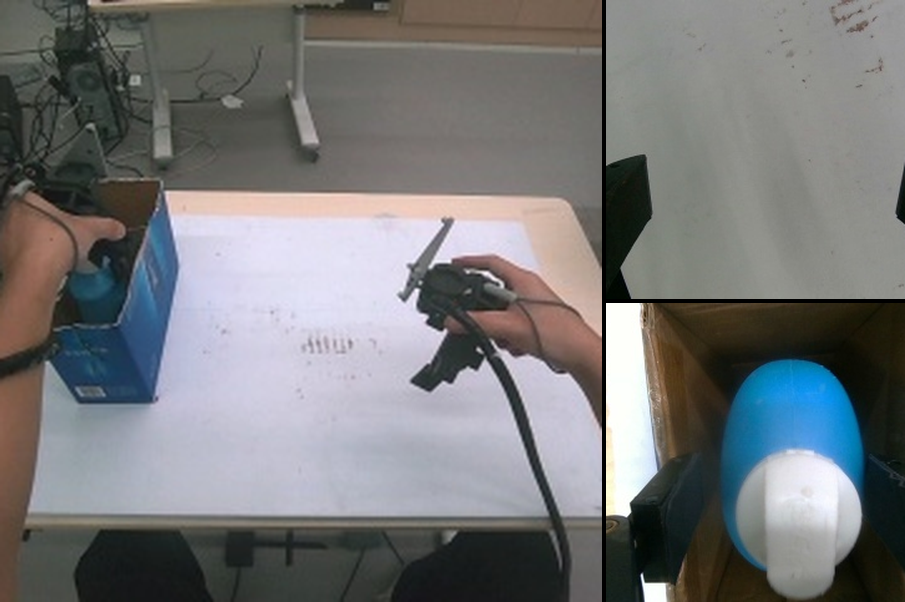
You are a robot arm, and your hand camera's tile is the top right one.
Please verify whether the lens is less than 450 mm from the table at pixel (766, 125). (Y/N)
Y
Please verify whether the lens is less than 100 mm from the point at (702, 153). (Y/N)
N
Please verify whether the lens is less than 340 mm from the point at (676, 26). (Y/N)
Y
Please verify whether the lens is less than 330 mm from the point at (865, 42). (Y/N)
Y
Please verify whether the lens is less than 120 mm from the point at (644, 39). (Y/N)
N
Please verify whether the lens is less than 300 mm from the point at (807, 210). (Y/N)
Y
